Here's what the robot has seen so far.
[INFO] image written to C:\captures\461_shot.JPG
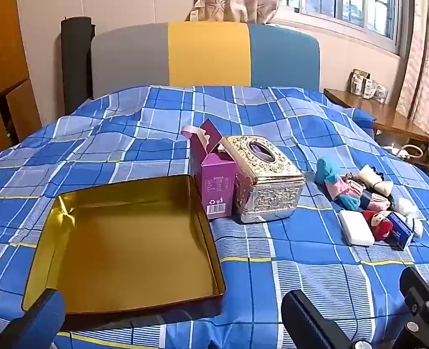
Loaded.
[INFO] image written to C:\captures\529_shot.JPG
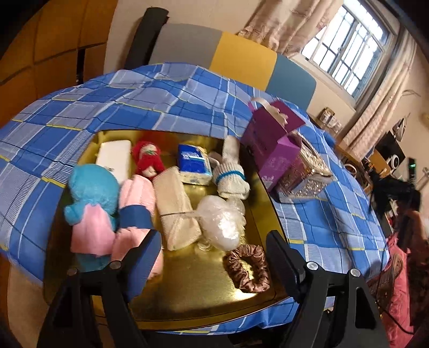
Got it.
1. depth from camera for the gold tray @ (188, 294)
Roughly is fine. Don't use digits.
sixteen centimetres
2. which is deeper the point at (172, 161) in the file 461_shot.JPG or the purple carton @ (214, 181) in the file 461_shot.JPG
the point at (172, 161) in the file 461_shot.JPG
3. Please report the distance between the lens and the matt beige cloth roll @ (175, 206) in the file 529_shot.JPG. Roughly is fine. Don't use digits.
twenty-one centimetres
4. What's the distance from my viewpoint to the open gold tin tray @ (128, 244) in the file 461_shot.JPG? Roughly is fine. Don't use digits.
forty-two centimetres
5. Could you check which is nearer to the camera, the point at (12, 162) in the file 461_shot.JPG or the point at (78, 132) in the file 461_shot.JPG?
the point at (12, 162) in the file 461_shot.JPG
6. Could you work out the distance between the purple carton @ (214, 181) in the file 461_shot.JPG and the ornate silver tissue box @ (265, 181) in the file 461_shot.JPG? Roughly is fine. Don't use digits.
nine centimetres
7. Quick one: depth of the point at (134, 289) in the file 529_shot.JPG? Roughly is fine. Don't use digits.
six centimetres
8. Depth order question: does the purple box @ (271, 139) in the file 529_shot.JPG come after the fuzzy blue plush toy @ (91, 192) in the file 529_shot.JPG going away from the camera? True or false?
true
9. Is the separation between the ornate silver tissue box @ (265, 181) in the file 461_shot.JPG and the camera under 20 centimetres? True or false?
false
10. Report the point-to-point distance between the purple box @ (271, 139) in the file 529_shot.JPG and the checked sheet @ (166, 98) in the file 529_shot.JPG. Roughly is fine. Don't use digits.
forty centimetres
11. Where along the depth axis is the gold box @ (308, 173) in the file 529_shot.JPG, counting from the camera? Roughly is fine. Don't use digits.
twenty-five centimetres
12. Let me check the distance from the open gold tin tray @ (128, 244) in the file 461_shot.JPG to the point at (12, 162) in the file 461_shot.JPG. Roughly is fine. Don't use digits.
sixty centimetres
